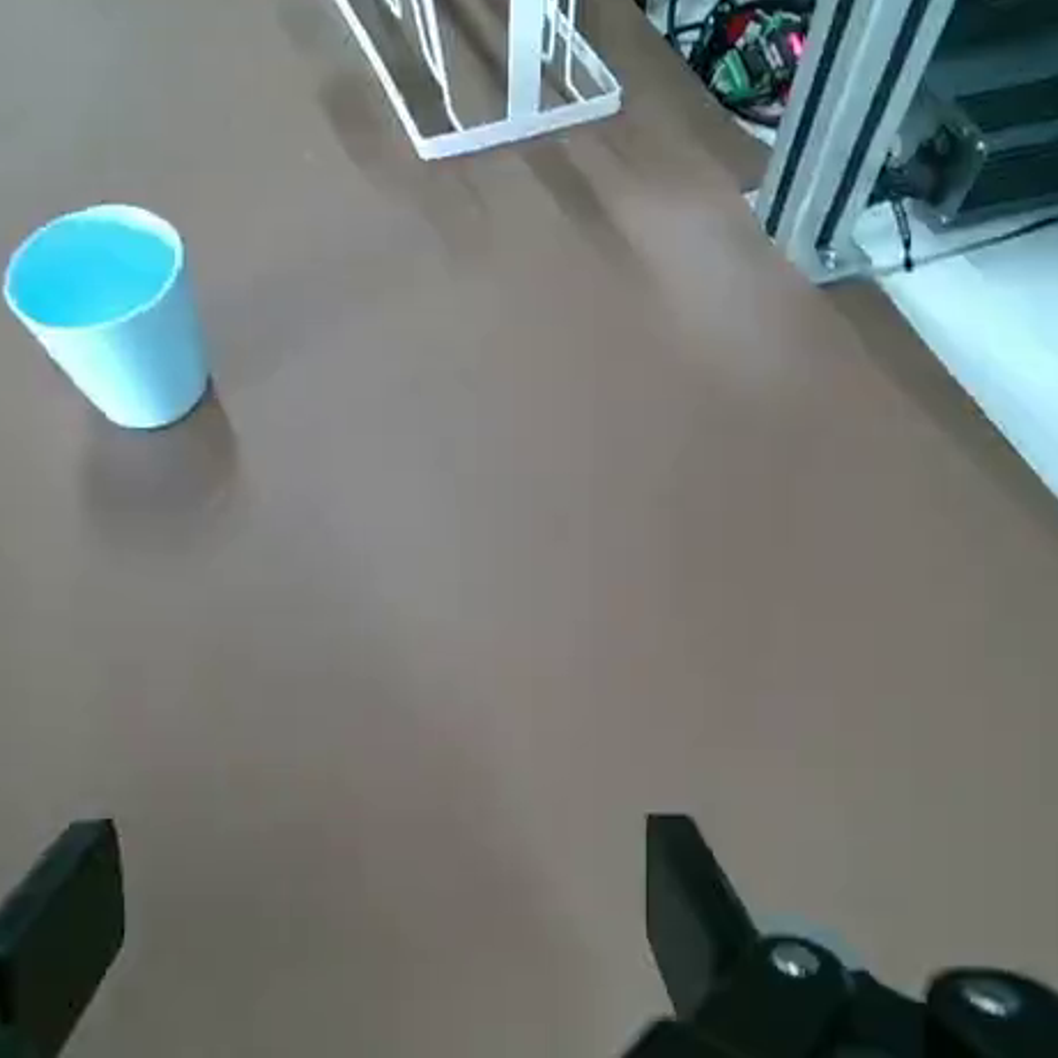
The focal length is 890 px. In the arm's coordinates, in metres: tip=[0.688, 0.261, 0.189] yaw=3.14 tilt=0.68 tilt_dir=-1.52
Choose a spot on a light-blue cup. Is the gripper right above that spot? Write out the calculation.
Light-blue cup: pixel (97, 286)
Going straight down, the gripper lands at: (441, 947)
Error right in the image ≈ -0.163 m
Error up in the image ≈ 0.285 m
Image right, in the arm's axes = (cos(yaw), sin(yaw)) = (cos(3.14), sin(3.14)) = (-1.000, 0.002)
Image up, in the arm's axes = (-sin(yaw), cos(yaw)) = (-0.002, -1.000)
Move = error right × image right + error up × image up = -0.163 × (-1.000, 0.002) + 0.285 × (-0.002, -1.000) = (0.162, -0.285) m
Target = tip + move = (0.688, 0.261) + (0.162, -0.285) = (0.850, -0.024) m
Distance to move = √(0.162² + (-0.285)²) = 0.328 m
Lined up (within 0.02 m)? 0.328 ≥ 0.02, so no
